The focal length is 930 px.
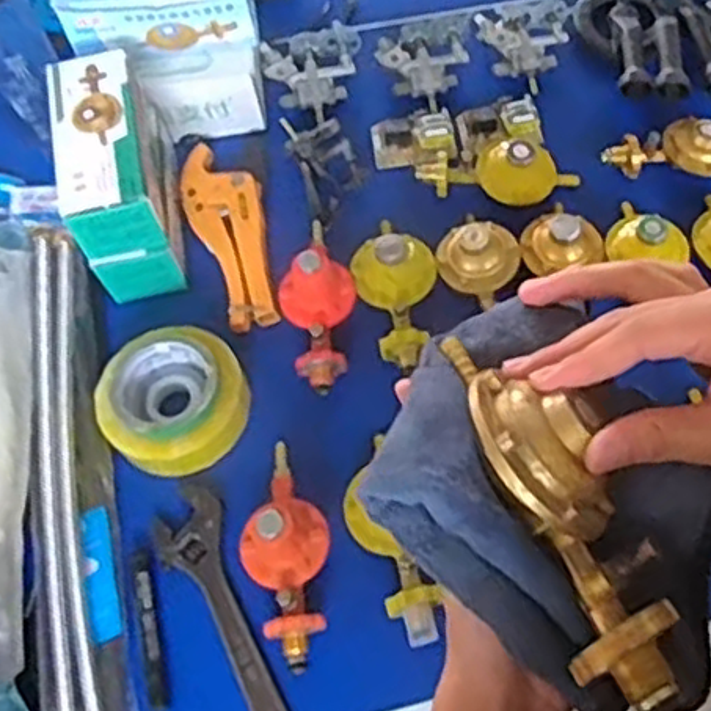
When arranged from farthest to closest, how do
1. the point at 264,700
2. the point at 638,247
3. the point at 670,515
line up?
1. the point at 638,247
2. the point at 264,700
3. the point at 670,515

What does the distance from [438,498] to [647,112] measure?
0.734m

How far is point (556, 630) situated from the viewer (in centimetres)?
38.3

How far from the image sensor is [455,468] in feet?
1.248

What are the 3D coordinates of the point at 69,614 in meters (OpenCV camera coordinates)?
(-0.230, 0.210, 0.845)

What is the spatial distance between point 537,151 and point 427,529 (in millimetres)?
656

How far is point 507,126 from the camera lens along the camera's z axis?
1.008m

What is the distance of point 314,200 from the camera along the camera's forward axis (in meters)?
0.992

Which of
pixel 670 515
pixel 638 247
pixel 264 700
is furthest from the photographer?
pixel 638 247

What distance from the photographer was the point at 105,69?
91.4 centimetres

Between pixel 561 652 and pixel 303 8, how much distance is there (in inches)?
37.73

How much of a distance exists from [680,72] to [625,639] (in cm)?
78.8

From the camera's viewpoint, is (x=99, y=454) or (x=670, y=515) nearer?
(x=670, y=515)

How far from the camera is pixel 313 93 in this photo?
104.7 cm

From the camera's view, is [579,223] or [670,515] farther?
[579,223]

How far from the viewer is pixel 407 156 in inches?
39.79

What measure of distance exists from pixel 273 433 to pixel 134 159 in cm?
28.4

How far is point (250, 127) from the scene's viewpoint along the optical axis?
1049mm

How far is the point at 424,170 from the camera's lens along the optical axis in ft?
3.218

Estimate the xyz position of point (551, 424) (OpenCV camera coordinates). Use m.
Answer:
(0.081, 0.028, 0.376)

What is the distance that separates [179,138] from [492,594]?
783mm

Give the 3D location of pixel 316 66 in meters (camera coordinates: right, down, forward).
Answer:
(-0.044, -0.332, 1.054)

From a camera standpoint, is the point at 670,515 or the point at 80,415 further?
the point at 80,415
